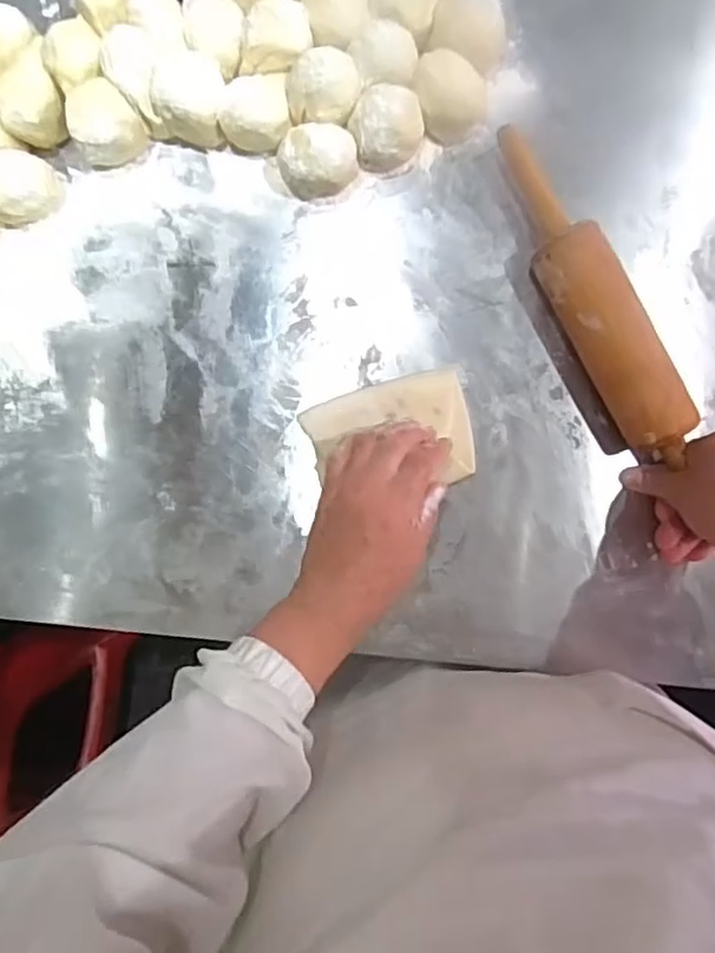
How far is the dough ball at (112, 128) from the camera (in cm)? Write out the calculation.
Edge pixels: (79, 84), (127, 164)
Real size ≈ 7.1 cm
Size in the image = sqrt((127 - 79)^2 + (164 - 84)^2) = 93 px
Focal length ≈ 680 px
Depth = focal length * real size / size in the image = 680 * 7.1 / 93 = 51.9 cm
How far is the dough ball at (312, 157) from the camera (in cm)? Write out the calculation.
Edge pixels: (276, 161), (358, 161)
Real size ≈ 6.1 cm
Size in the image = 358 - 276 = 82 px
Depth = focal length * real size / size in the image = 680 * 6.1 / 82 = 50.6 cm
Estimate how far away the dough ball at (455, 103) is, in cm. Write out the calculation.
Edge pixels: (449, 50), (449, 145)
Real size ≈ 7.1 cm
Size in the image = 145 - 50 = 95 px
Depth = focal length * real size / size in the image = 680 * 7.1 / 95 = 50.8 cm
